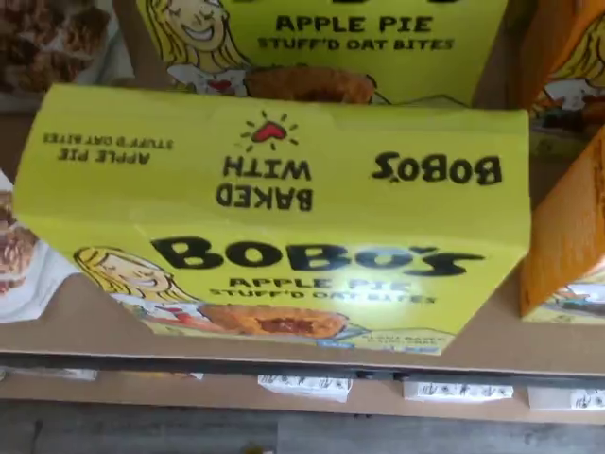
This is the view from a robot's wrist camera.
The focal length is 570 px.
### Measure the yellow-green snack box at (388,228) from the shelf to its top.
I'd say 153 mm.

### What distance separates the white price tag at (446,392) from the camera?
I'd estimate 746 mm.

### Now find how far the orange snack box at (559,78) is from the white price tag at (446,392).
Looks like 553 mm.

